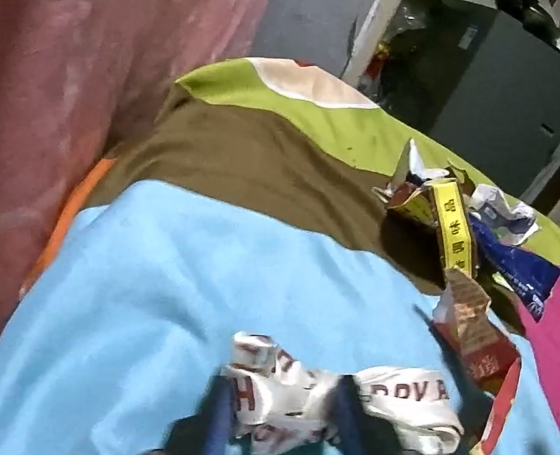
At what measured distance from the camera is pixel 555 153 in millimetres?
1140

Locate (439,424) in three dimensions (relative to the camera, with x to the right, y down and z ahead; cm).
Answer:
(5.1, 6.0, 10.0)

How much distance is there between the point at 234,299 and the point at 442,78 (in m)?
1.335

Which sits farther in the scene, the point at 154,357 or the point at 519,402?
the point at 519,402

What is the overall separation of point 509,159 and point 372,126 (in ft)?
3.701

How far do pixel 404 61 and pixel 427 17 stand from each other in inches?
10.47

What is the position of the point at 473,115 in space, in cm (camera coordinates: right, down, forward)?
(63.1, -39.1, 112.1)

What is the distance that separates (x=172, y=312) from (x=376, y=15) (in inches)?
31.01

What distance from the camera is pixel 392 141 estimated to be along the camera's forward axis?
0.349 m

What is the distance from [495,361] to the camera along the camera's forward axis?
13.1 centimetres

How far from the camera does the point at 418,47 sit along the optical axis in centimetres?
146.7

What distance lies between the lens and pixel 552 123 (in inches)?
42.95

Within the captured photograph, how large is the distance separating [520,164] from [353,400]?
4.691 ft

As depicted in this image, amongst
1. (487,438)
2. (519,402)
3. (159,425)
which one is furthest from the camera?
(519,402)

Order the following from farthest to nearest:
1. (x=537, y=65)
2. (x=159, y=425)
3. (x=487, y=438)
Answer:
(x=537, y=65) → (x=487, y=438) → (x=159, y=425)

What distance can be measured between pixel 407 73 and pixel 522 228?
1507mm

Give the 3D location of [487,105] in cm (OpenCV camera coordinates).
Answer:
(67.5, -42.7, 109.5)

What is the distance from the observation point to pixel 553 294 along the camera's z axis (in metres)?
0.230

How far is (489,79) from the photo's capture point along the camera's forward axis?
40.87 inches

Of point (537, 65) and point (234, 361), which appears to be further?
point (537, 65)

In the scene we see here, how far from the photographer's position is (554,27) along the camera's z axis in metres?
1.041

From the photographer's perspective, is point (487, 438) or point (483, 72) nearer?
point (487, 438)

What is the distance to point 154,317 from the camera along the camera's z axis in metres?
0.111
